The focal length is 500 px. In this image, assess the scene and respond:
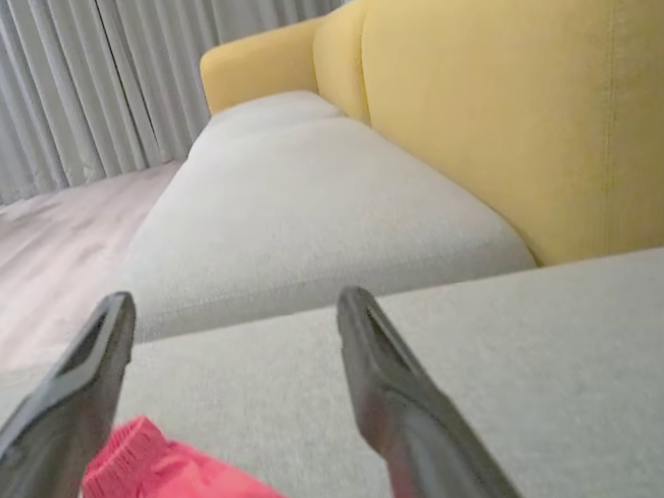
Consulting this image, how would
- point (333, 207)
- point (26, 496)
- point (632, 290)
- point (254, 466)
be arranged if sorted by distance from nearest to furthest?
point (26, 496)
point (254, 466)
point (632, 290)
point (333, 207)

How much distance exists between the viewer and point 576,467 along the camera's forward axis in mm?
244

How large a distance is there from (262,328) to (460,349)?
15.4cm

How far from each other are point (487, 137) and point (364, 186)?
0.172 metres

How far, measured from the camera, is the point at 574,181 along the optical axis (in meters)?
0.572

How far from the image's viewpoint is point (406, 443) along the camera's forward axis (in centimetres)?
7.9

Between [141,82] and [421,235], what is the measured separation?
3281 mm

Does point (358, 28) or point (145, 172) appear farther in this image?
point (145, 172)

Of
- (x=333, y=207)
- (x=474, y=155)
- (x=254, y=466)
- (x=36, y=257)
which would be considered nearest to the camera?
(x=254, y=466)

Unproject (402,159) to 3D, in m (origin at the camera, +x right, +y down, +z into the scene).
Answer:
(0.119, -0.156, 0.933)

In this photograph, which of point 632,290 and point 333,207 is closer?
point 632,290

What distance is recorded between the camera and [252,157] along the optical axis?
109.9 centimetres

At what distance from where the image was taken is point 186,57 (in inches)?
131.86

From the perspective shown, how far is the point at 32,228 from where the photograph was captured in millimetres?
2545

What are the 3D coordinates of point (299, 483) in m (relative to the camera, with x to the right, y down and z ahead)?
(-0.016, 0.116, 0.247)

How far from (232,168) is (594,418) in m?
0.869

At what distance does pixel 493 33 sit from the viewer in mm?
667

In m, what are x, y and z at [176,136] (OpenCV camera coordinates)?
(-1.104, -0.814, 3.509)

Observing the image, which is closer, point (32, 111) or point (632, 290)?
point (632, 290)

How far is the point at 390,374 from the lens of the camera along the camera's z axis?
0.291 ft

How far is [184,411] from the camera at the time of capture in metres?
0.314

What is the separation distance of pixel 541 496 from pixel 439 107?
0.772 meters

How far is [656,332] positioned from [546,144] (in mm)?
311
